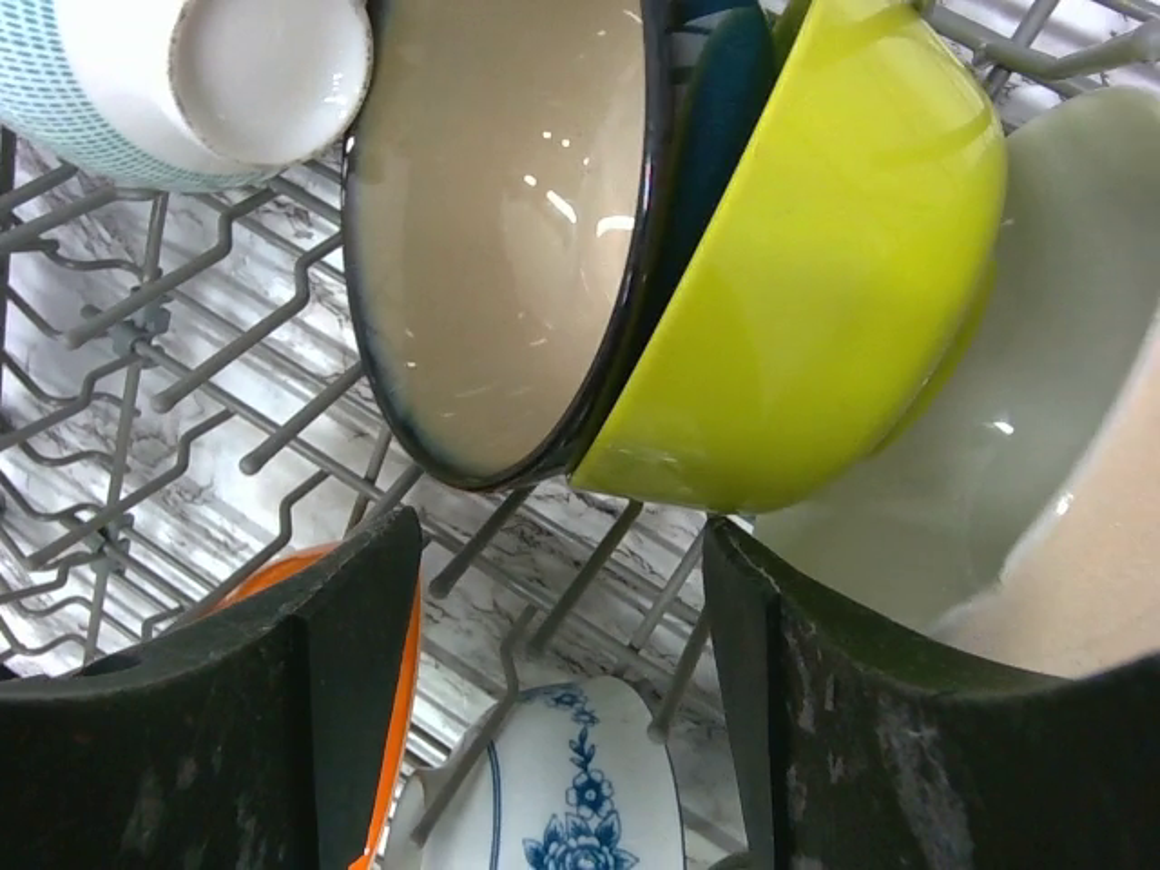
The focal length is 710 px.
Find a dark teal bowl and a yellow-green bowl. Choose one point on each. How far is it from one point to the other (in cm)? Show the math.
Dark teal bowl: pixel (720, 136), depth ≈ 9.7 cm
Yellow-green bowl: pixel (816, 290), depth ≈ 10.0 cm
Offset across the image ≈ 2.5 cm
Depth offset = 10.0 - 9.7 = 0.3 cm
Total distance = √(offset across the image² + depth offset²) = √(2.5² + 0.3²) = 2.5 cm
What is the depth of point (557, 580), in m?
0.280
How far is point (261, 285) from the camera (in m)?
0.286
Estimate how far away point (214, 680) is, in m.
0.070
